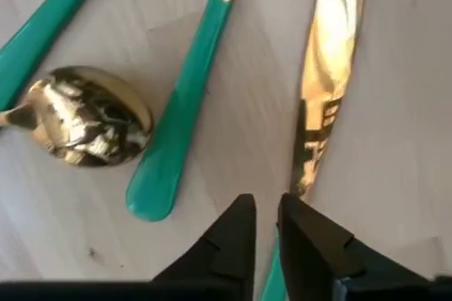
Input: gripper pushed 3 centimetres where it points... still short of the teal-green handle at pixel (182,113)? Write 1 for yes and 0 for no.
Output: 1
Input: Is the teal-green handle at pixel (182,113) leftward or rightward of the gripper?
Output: I'm going with left.
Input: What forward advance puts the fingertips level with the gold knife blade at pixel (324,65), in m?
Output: I'd say 0.06 metres.
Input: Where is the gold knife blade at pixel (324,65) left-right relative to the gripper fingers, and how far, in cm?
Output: Maybe 3 centimetres right.
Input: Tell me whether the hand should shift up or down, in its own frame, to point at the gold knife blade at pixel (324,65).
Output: It's up in the gripper's frame.
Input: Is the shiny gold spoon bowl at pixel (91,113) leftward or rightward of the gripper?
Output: left
